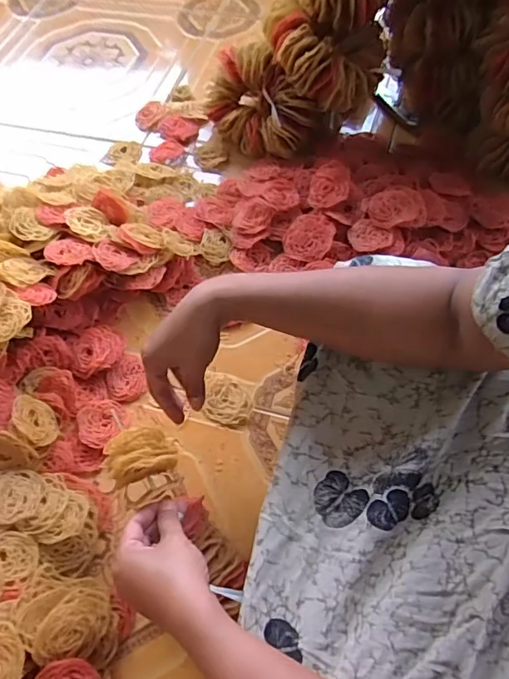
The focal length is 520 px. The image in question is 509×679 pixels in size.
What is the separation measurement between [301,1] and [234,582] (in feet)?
2.343

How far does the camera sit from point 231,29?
1.027 metres

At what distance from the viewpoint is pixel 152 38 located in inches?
41.56

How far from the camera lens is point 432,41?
709mm

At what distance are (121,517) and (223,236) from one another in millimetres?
393

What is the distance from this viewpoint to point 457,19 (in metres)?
0.704

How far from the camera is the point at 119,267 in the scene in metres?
0.679

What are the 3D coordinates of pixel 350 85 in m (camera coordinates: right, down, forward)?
(0.134, -0.355, 0.730)

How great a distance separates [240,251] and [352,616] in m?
0.476

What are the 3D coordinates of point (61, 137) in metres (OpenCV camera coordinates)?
(-0.333, -0.347, 0.901)

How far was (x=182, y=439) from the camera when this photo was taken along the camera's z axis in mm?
618

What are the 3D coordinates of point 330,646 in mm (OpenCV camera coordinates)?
(58, 233, 397)

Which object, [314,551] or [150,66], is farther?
[150,66]

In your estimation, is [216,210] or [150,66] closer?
[216,210]

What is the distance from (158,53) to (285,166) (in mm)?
457

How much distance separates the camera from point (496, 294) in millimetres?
371

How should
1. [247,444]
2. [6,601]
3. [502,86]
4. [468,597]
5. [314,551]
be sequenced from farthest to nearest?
[502,86] > [247,444] > [6,601] > [314,551] > [468,597]

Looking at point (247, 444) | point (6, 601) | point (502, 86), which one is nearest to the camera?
point (6, 601)

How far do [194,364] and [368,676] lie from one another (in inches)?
11.33

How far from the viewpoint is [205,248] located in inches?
28.58

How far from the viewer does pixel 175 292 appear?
2.353 feet

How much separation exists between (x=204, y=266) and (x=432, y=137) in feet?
1.387

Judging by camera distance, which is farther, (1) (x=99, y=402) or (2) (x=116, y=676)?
(1) (x=99, y=402)
